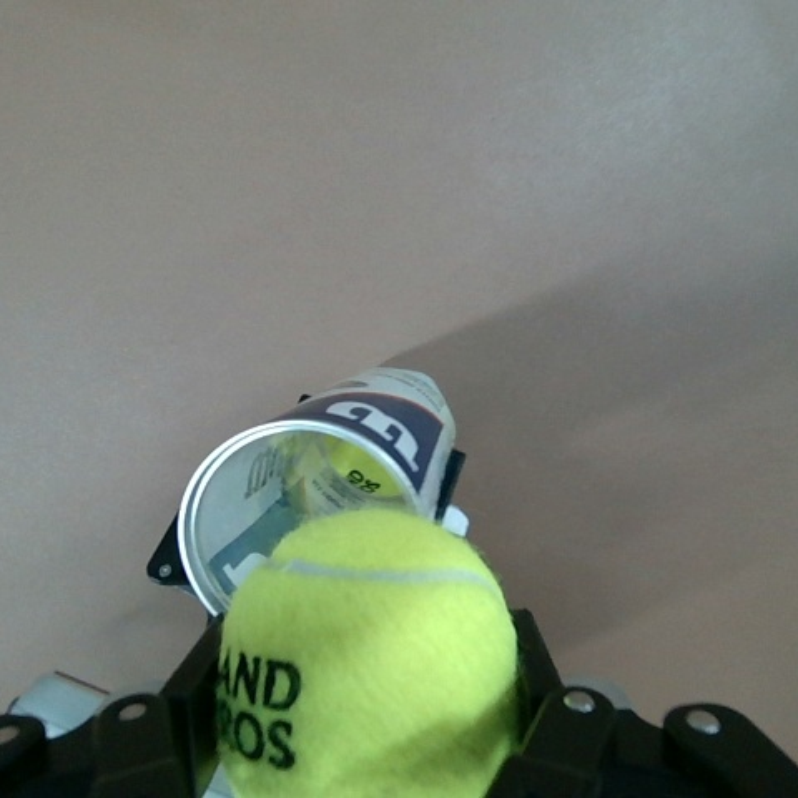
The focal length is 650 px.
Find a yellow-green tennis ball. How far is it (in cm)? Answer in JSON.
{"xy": [366, 685], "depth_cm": 10.6}
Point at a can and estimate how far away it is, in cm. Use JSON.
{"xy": [366, 441], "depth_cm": 17.6}
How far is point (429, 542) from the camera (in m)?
0.128
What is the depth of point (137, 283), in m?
0.385
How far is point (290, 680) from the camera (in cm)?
10.8
